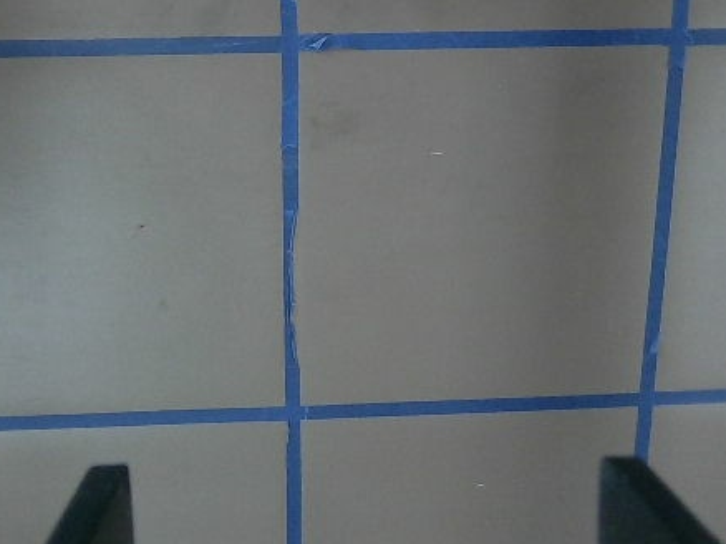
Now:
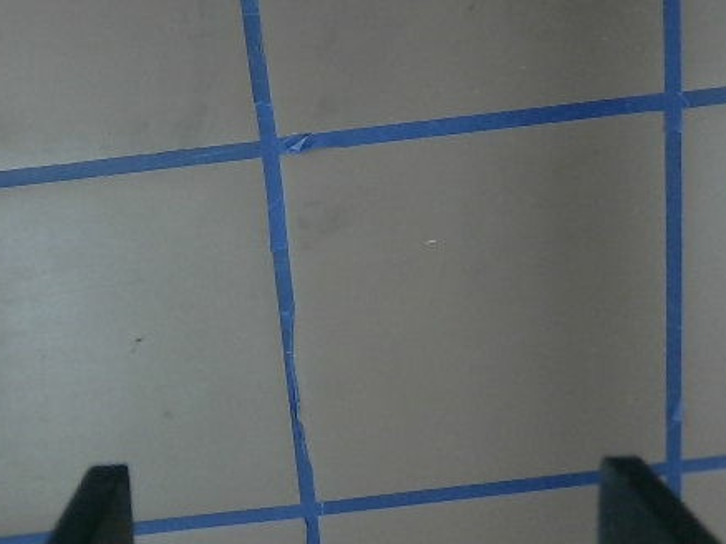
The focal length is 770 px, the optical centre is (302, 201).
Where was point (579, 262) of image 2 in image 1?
[575, 187]
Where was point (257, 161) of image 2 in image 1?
[276, 56]
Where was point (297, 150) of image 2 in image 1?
[316, 48]
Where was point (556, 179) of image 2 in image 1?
[561, 103]
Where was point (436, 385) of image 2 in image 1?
[428, 297]
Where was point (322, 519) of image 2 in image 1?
[304, 424]
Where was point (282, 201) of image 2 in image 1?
[297, 98]
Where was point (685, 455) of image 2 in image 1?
[658, 387]
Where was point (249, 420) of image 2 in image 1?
[242, 317]
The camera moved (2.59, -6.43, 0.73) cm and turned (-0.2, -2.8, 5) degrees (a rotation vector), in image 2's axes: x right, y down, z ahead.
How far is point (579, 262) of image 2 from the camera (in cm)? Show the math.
In image 1: (575, 187)
Lens distortion: small
Without the rotation = (575, 187) rotated by (0.2, 2.8, -5) degrees = (616, 158)
Disparity in y = 158 − 262 = -104 px
Pixels from centre = 158 − 201 = -43 px
Depth = (focal length × move down − pixels from centre × move ahead) / disparity = (770 × (-6.43) − (-43) × 0.73) / (-104) = (-4951.1 − (-31.39)) / (-104) = -4919.71 / (-104) = 47.3 cm
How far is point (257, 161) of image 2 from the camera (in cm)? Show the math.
In image 1: (276, 56)
Lens distortion: small
Without the rotation = (276, 56) rotated by (0.2, 2.8, -5) degrees = (301, 55)
Disparity in y = 55 − 161 = -106 px
Pixels from centre = 55 − 201 = -146 px
Depth = (focal length × move down − pixels from centre × move ahead) / disparity = (770 × (-6.43) − (-146) × 0.73) / (-106) = (-4951.1 − (-106.58)) / (-106) = -4844.52 / (-106) = 45.7 cm
